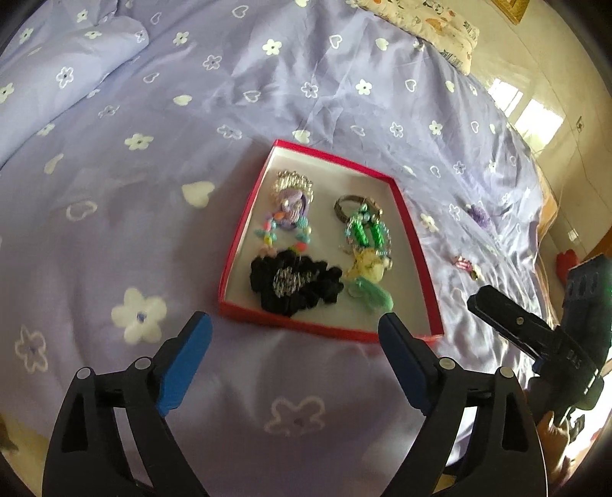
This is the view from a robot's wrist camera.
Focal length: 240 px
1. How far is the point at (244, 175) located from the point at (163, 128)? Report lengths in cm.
Somewhere around 16.5 centimeters.
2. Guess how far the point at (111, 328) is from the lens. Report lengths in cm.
12.5 centimeters or so.
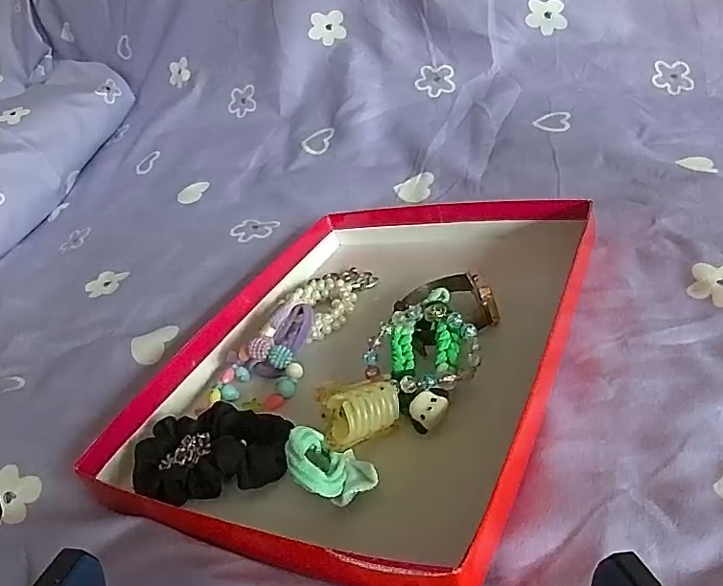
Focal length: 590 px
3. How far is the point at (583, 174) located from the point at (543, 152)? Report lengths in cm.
Somewhere around 5.3 centimeters.
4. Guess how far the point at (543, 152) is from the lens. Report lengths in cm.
47.8 centimeters or so.
